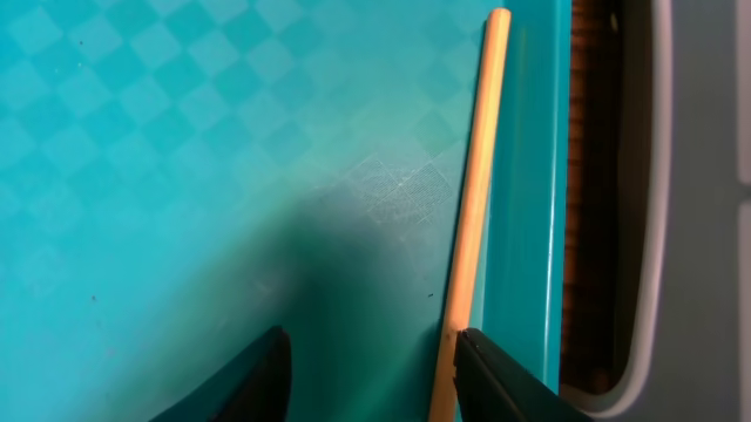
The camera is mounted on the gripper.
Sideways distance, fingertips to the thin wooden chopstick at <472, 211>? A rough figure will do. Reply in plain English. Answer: Approximately 0.03 metres to the right.
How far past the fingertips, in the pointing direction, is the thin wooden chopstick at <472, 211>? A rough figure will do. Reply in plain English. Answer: 0.03 metres along the approach axis.
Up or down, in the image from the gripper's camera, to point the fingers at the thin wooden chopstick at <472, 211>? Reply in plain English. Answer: Direction: up.
